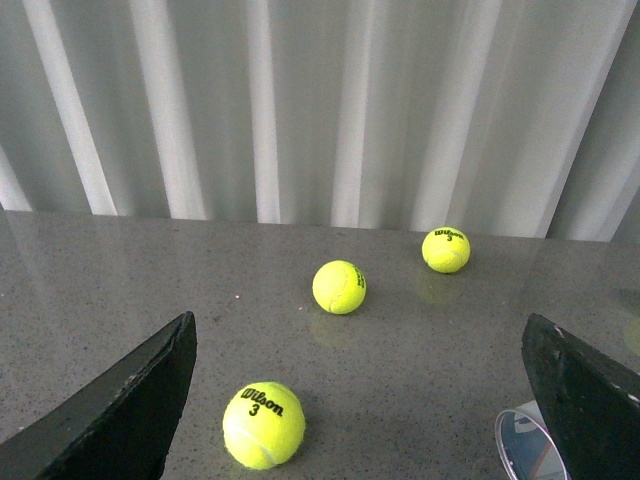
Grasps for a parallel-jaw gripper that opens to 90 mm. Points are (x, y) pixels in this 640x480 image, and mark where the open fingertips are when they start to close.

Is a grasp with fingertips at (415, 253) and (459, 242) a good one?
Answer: Yes

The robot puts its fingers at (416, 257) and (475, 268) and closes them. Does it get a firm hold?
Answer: No

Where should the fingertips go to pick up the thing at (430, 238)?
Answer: [[415, 248], [476, 258]]

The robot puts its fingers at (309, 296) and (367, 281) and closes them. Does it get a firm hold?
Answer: Yes

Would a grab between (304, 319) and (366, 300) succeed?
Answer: No

